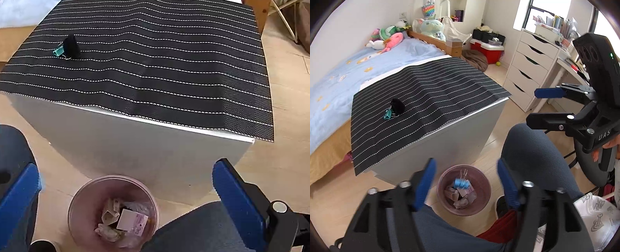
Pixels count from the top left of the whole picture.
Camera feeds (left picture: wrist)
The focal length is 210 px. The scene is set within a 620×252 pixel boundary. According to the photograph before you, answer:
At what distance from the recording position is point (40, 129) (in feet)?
1.297

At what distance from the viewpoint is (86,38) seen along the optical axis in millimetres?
324

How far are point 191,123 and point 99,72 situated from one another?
0.465 ft

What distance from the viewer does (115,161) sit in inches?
16.85

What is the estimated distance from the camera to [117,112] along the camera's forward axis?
0.247 m

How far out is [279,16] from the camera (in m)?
1.136

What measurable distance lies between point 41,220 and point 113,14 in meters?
0.683

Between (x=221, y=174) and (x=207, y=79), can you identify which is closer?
(x=221, y=174)

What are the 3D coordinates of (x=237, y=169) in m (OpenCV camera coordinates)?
(0.287, 0.155, 0.698)

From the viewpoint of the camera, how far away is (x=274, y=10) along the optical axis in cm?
92.7

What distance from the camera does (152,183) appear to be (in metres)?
0.509

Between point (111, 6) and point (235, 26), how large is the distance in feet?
0.794

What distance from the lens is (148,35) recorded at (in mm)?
314

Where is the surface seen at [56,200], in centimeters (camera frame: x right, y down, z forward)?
(-33.2, 27.0, 66.1)

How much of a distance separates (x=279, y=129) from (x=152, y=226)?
609mm

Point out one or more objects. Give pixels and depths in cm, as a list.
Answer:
- pink waste bin (76,220): 46.5 cm
- white cabinet (134,152): 34.7 cm
- teal binder clip (59,52): 29.8 cm
- small white box (125,220): 57.7 cm

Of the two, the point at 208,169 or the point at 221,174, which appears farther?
the point at 208,169

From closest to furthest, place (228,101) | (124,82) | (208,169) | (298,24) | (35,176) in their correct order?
1. (35,176)
2. (228,101)
3. (124,82)
4. (208,169)
5. (298,24)
